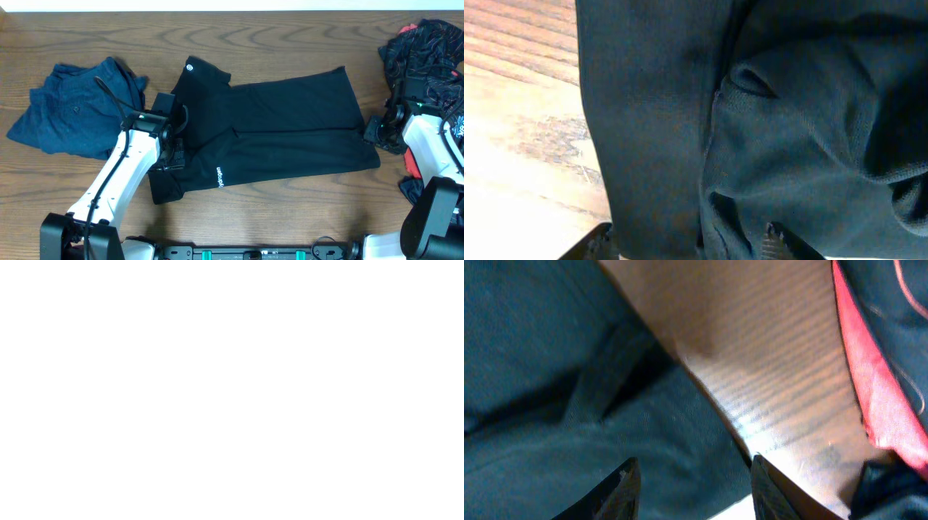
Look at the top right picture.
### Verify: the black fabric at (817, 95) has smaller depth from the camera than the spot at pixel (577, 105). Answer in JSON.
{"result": true}

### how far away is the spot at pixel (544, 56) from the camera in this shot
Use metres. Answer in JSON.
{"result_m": 0.155}

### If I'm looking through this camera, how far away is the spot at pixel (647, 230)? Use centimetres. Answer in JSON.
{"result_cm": 18.4}

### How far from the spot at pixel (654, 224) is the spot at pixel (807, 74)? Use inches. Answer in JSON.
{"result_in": 4.5}

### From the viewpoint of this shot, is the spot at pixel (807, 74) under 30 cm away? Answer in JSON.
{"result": true}

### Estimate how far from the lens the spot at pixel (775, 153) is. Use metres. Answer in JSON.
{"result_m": 0.142}

